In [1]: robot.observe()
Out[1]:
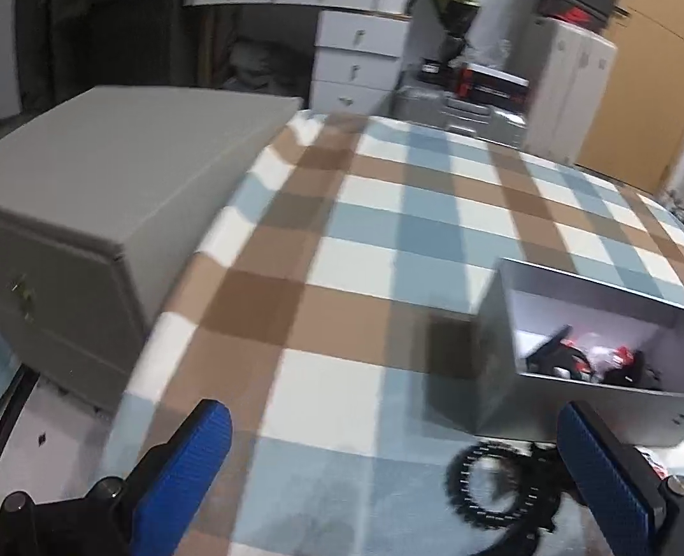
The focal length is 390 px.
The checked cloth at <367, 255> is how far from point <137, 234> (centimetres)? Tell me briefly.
Close to 18.4 cm.
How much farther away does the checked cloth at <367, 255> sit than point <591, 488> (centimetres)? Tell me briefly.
Estimated 25.4 cm.
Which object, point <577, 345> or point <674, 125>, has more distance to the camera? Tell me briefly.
Farther: point <674, 125>
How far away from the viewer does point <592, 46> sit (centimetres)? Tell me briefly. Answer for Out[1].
It's about 106.6 cm away.
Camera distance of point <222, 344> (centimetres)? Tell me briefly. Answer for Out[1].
It's 24.1 cm away.
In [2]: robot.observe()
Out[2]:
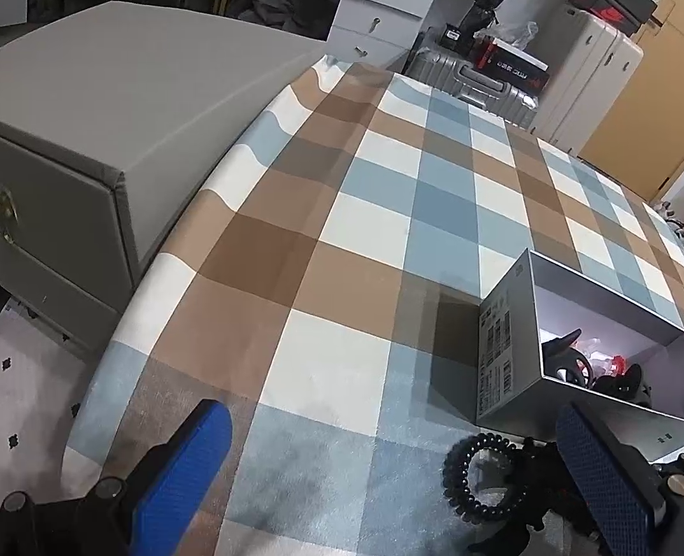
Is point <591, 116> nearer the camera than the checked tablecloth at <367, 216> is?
no
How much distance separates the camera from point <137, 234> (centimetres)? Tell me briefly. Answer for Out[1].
Approximately 25.3 cm.
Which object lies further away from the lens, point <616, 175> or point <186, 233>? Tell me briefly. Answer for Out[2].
Point <616, 175>, it's more distant.
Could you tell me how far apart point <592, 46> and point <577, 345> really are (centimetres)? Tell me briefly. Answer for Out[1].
About 143.8 cm, straight-line.
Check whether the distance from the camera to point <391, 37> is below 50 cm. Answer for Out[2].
no
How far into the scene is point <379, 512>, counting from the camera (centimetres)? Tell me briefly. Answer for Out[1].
Estimated at 17.1 cm.
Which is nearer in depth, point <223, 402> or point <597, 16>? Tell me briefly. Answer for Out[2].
Should be point <223, 402>.
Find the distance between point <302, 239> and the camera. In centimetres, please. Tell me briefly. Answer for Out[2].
Its depth is about 27.0 cm.
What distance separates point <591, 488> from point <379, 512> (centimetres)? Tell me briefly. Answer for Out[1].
I'd say 12.7 cm.
